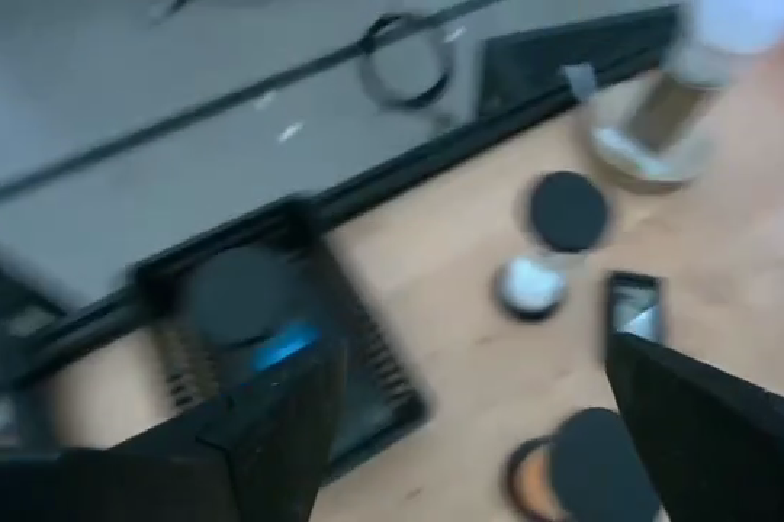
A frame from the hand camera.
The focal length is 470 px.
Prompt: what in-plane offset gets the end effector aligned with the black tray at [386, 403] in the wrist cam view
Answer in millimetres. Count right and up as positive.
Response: (-36, -115)

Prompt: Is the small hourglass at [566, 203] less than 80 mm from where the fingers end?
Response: no

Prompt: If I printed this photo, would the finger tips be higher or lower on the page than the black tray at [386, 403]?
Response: higher

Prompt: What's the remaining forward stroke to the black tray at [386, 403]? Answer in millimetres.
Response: 137

